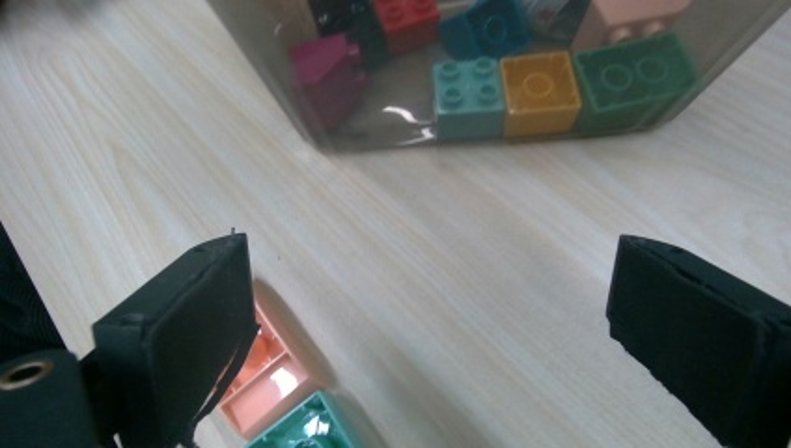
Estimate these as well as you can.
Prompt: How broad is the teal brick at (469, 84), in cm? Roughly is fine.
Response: The teal brick at (469, 84) is roughly 3 cm across.

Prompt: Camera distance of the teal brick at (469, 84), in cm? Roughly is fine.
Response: The teal brick at (469, 84) sits 19 cm from the camera.

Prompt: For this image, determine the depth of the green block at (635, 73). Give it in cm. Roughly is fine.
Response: Along the camera's viewing axis, the green block at (635, 73) is 17 cm out.

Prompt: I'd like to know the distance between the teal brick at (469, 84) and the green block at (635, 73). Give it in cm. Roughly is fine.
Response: Straight-line distance, the teal brick at (469, 84) to the green block at (635, 73): 7 cm.

